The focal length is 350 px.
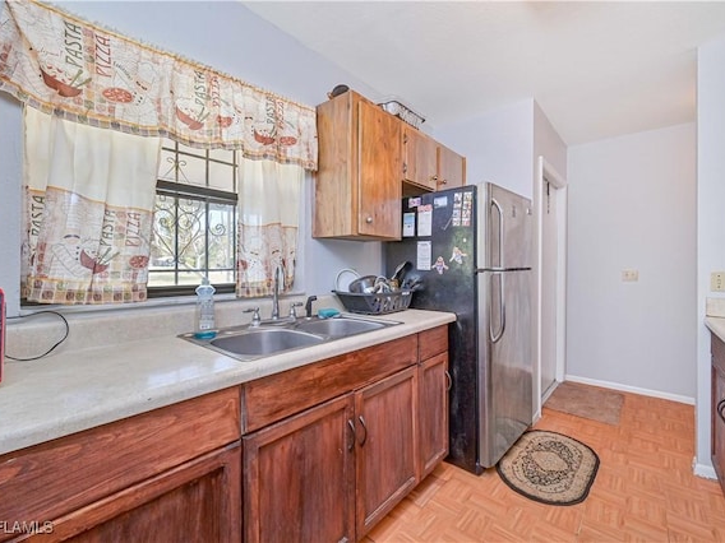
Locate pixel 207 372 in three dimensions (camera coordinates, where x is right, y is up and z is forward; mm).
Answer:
(-419, -276, 954)

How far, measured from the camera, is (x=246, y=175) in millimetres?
1771

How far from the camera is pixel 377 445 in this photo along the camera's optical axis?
4.84 feet

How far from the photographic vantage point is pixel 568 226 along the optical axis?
3.48 meters

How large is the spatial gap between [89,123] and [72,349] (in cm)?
80

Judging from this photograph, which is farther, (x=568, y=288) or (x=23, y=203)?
(x=568, y=288)

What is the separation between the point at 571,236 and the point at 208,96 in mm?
3437

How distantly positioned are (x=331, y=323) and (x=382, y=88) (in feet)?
5.81

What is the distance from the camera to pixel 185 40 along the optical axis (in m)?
1.52

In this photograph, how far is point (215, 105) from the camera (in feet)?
5.13

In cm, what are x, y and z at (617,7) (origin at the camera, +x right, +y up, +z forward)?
(123, 128, 162)

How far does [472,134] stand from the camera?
2.89 m

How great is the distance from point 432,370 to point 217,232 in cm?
132

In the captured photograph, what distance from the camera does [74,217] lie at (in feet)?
4.09

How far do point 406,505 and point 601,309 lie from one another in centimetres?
278

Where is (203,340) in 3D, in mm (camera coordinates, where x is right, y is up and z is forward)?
(-609, -268, 1354)

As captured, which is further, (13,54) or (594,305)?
(594,305)

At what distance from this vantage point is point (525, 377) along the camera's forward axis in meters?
2.31

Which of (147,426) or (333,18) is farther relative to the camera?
(333,18)

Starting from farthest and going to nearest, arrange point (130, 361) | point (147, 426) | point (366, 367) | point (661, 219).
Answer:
point (661, 219) > point (366, 367) > point (130, 361) > point (147, 426)

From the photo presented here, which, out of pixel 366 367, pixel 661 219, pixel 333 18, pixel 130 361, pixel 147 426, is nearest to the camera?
pixel 147 426

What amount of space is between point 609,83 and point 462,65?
1075 mm

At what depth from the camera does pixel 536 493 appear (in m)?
1.77
